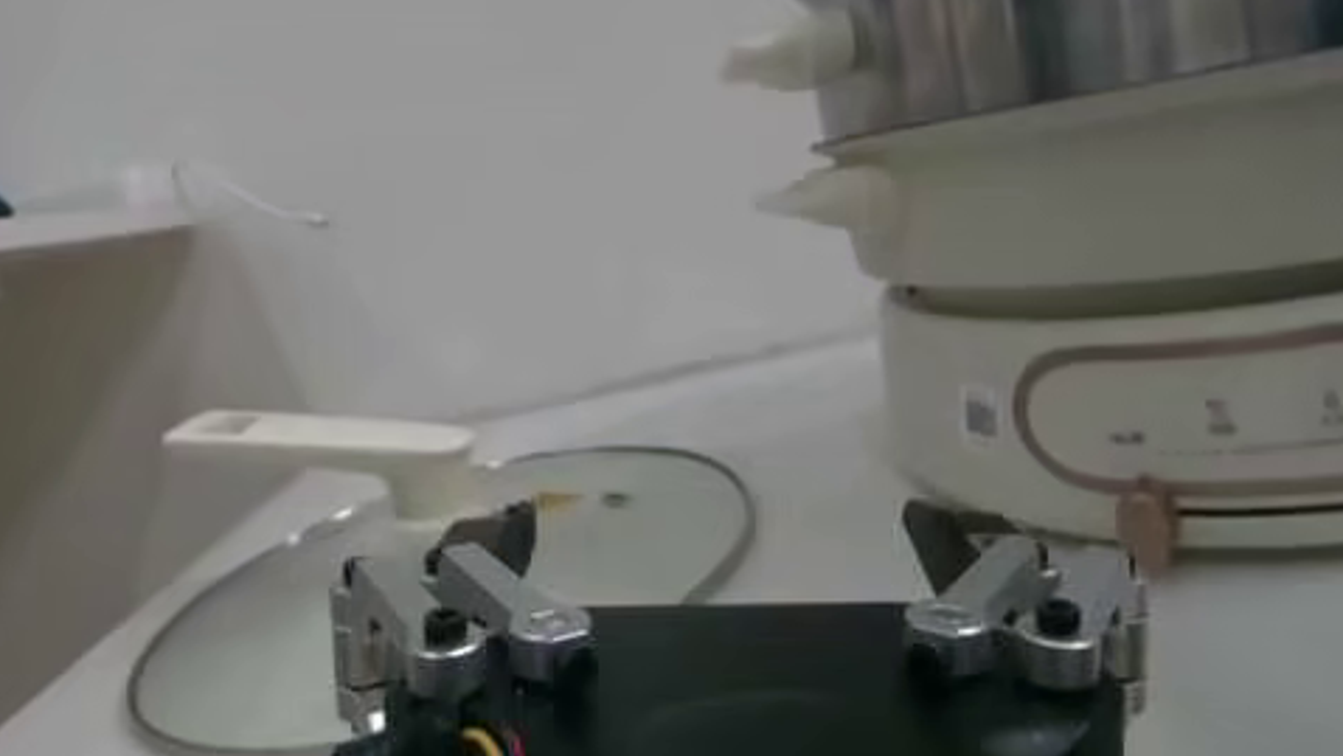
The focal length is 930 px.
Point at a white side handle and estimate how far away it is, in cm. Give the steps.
Pixel: (420, 456)
Edge pixels: (169, 450), (471, 475)
Size in the image = √((471 - 169)² + (475 - 450)²) = 303 px
Actual size ≈ 14.0 cm
Distance = focal length · actual size / size in the image = 930 · 14.0 / 303 = 43.0 cm
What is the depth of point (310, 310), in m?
0.729
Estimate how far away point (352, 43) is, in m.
0.697
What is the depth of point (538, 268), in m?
0.726
